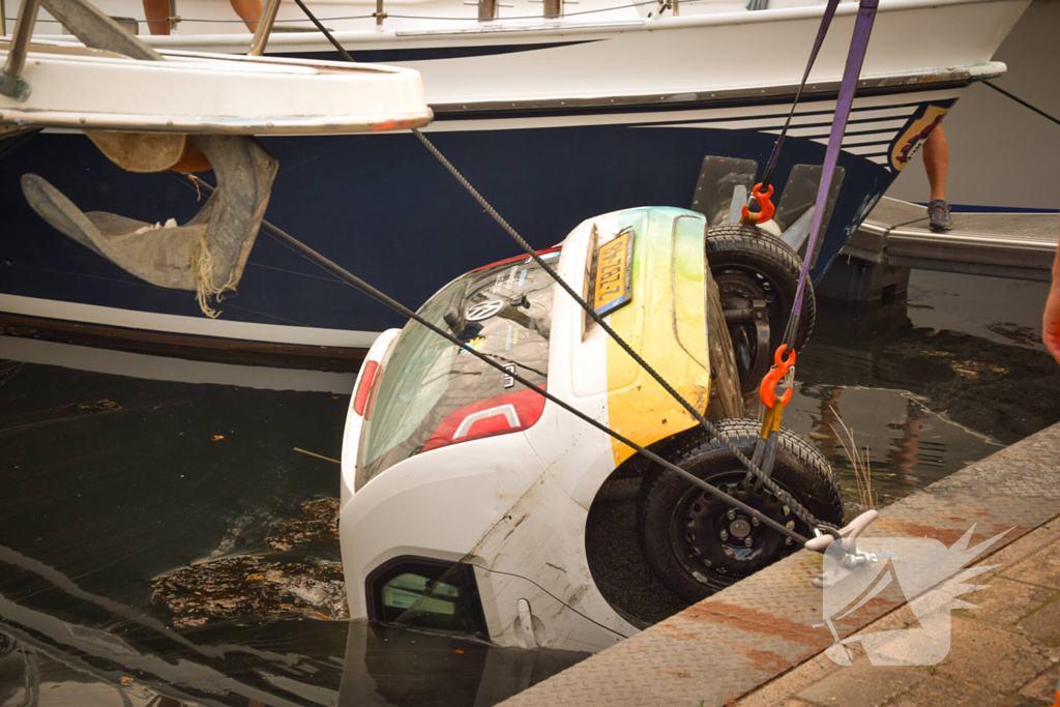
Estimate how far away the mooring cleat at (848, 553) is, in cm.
244.5
